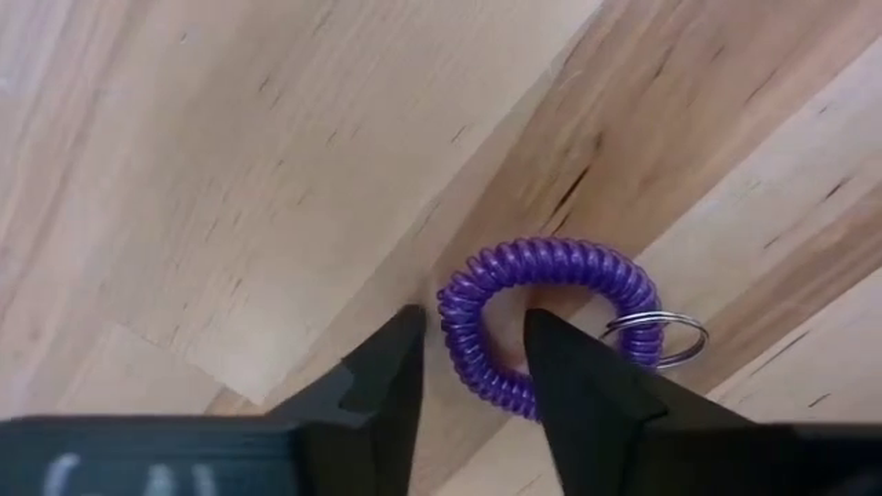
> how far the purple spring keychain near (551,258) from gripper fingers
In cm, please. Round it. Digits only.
3
